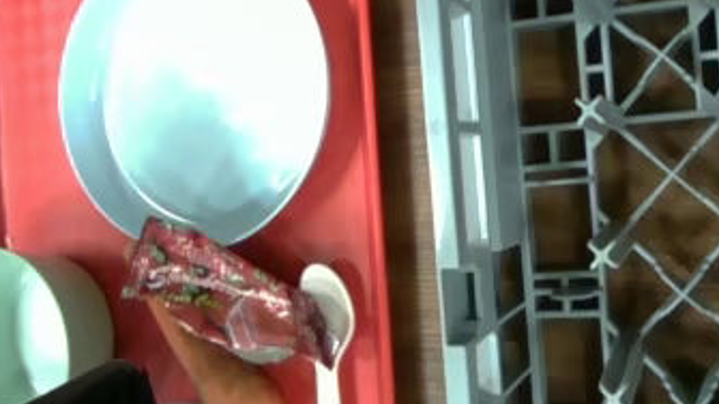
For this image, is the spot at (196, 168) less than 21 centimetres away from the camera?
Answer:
No
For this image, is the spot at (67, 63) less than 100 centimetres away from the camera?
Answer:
Yes
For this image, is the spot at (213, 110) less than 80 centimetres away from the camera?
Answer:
Yes
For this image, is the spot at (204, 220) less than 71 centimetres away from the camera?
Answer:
Yes
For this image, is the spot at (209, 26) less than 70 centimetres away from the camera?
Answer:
Yes
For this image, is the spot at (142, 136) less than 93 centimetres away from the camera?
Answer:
Yes
